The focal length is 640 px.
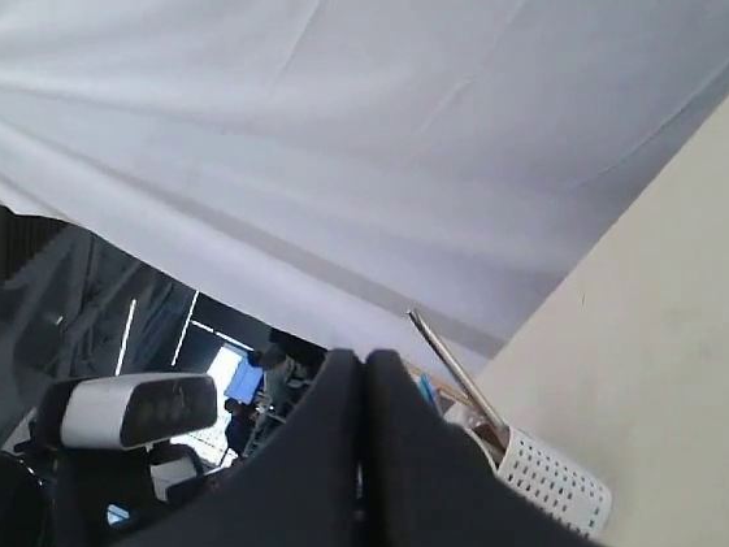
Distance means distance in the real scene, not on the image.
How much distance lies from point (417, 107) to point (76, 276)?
451.5cm

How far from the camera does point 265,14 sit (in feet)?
3.034

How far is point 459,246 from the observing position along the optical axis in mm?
1054

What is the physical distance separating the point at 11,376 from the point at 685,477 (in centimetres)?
494.7

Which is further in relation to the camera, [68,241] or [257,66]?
[68,241]

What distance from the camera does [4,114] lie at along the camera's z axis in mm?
1104

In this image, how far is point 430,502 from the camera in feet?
0.229

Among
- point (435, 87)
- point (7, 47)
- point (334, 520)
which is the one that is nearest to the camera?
point (334, 520)

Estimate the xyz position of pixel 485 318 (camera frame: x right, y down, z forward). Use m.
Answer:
(0.211, 0.079, 1.133)

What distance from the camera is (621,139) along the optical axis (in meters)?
0.927

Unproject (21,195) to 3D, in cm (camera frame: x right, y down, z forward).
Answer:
(-63.2, -14.4, 116.6)

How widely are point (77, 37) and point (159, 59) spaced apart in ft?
0.450

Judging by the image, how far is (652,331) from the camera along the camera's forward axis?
54.8 cm

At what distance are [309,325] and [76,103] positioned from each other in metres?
0.553

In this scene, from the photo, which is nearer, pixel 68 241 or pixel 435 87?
pixel 435 87

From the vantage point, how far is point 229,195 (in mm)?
1081

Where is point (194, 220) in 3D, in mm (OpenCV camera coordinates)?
(-297, -93, 1107)

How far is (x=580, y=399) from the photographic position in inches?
24.10

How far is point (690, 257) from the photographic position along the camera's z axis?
0.545 m

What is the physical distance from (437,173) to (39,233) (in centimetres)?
374.7

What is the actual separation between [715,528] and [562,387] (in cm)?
27.2

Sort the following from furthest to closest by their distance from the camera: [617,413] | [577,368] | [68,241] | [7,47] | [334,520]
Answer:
[68,241]
[7,47]
[577,368]
[617,413]
[334,520]
